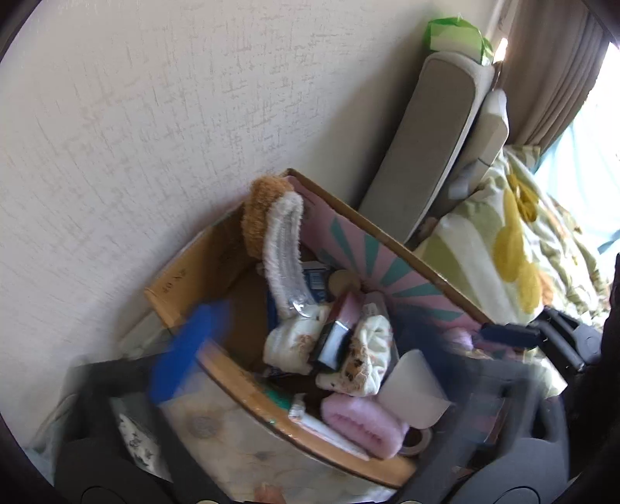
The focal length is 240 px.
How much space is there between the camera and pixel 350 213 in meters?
0.200

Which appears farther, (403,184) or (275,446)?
(403,184)

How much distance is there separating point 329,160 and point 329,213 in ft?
0.356

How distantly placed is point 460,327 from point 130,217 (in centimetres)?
26.3

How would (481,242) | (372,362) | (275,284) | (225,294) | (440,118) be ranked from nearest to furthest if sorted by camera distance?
(372,362) < (275,284) < (225,294) < (440,118) < (481,242)

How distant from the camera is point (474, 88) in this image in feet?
0.749

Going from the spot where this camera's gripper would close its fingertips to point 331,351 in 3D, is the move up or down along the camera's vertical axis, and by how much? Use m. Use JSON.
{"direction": "down", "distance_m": 0.043}

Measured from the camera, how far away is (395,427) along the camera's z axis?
0.441 feet

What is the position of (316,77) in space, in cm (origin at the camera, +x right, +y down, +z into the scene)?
(0.7, -14.4, 17.2)

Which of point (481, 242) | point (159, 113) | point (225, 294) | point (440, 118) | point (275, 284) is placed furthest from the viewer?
point (481, 242)

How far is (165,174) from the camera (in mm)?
126

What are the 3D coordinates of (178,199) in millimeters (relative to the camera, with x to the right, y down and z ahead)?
(-91, -30, 147)

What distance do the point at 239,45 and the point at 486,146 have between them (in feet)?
1.713

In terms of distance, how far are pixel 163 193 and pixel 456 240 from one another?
1.534ft

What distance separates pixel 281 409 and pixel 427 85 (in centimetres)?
43.5

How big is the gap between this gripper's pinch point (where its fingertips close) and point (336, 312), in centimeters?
5.8

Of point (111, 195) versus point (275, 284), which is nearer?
point (111, 195)

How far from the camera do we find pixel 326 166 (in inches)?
11.67

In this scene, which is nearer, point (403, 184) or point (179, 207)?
point (179, 207)

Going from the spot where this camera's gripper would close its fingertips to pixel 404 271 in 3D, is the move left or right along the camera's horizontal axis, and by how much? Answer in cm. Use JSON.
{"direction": "right", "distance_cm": 8.0}

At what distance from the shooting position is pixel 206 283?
190 mm

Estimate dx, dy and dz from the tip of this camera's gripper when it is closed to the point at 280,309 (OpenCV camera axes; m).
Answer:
(-0.022, 0.019, 0.059)

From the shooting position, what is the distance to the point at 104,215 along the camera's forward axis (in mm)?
103

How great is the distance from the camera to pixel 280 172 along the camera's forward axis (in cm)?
22.6

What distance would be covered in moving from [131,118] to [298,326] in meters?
0.181

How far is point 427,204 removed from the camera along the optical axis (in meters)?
0.406

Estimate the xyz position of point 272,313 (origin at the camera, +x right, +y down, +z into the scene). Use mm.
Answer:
(-35, 68, 225)
